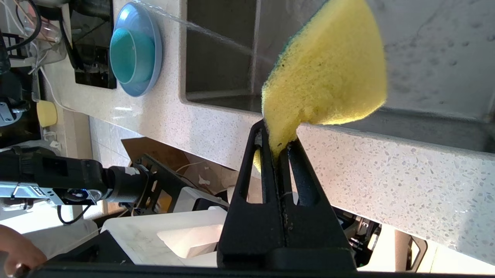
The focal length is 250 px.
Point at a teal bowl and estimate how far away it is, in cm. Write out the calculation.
Position in the image: (131, 44)
Endpoints: (132, 30), (132, 82)
Apparent size = 82 − 30 = 52 px
True size ≈ 10.3 cm
Distance = focal length × true size ÷ apparent size = 250 × 10.3 ÷ 52 = 49.5 cm
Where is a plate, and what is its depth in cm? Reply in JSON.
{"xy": [134, 18], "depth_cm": 51.7}
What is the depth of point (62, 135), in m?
1.11
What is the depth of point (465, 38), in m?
0.37
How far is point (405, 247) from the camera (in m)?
0.90
